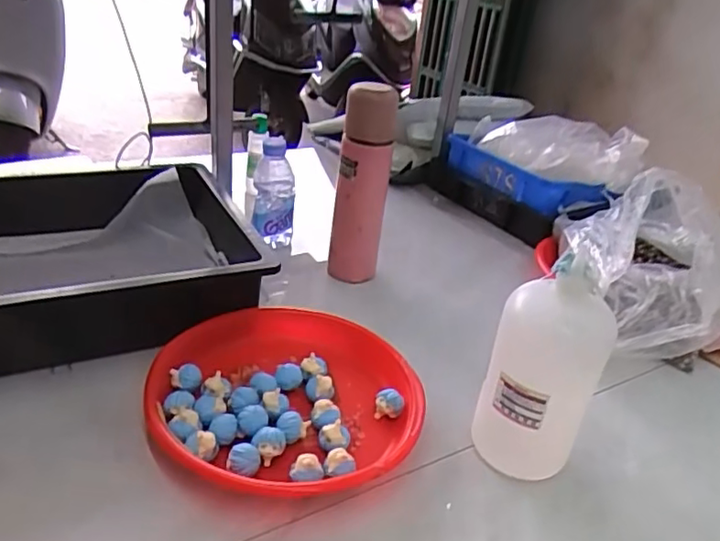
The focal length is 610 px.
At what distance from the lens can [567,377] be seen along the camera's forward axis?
486 millimetres

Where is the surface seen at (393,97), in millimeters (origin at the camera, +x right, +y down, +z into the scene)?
(39, -200, 706)

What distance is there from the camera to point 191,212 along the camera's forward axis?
2.828ft

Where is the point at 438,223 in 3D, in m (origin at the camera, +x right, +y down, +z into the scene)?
(0.133, -0.080, 1.038)

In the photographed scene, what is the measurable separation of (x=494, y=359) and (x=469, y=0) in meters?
0.716

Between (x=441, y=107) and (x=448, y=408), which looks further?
(x=441, y=107)

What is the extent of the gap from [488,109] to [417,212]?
0.284m

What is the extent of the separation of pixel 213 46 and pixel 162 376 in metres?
0.374

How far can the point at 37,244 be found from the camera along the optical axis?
2.544 feet

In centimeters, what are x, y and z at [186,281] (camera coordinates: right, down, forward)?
(-17.4, 1.1, 61.1)

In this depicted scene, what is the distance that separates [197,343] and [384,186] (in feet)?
0.985

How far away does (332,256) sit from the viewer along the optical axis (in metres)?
0.804

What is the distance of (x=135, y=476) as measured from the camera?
523mm

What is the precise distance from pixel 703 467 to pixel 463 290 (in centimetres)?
34.7

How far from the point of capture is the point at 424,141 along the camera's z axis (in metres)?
1.142

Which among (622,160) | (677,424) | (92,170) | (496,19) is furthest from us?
(496,19)

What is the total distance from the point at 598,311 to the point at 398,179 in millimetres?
652

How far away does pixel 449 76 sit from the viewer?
1052 millimetres

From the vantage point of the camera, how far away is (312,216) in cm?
140.7

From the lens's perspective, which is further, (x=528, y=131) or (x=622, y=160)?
(x=528, y=131)

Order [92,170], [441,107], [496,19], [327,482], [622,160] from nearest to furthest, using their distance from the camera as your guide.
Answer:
1. [327,482]
2. [92,170]
3. [622,160]
4. [441,107]
5. [496,19]

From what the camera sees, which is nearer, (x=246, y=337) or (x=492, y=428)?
(x=492, y=428)

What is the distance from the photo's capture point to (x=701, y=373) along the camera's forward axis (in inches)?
28.80
